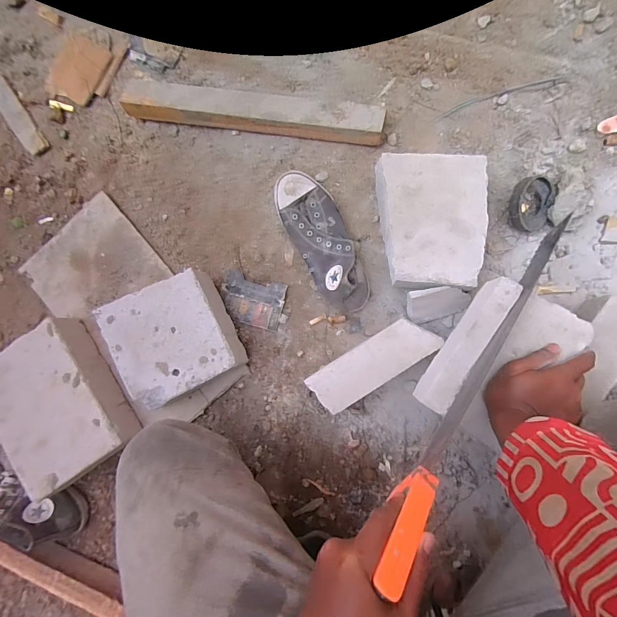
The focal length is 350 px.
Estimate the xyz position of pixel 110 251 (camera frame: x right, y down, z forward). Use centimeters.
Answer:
(-39.7, -11.4, 69.4)

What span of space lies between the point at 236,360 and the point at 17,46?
0.88m

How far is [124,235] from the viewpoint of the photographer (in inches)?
27.46

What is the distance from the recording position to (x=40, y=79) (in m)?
0.75

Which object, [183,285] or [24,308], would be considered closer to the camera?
[183,285]

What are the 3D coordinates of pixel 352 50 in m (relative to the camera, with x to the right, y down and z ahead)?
(0.081, -0.478, 0.643)

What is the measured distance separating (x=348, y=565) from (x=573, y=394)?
0.32 m

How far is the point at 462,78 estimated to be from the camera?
2.046 ft

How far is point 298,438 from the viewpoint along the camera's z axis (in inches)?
24.53

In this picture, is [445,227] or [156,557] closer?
[156,557]

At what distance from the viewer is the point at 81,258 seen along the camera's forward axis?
70.1 centimetres

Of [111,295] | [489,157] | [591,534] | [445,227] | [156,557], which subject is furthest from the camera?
[111,295]

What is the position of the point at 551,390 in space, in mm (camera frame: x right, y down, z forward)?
(275, 93, 393)

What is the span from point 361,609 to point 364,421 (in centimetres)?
35.8

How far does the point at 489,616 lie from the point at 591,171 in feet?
2.17

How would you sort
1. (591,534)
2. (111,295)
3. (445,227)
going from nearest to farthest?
(591,534) → (445,227) → (111,295)

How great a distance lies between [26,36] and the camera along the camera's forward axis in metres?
0.77

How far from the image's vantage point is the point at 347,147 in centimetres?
64.3

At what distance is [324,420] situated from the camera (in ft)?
2.03

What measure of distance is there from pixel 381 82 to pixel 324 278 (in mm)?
379

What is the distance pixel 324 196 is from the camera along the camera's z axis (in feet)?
2.02

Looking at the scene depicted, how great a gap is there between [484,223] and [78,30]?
90.0cm
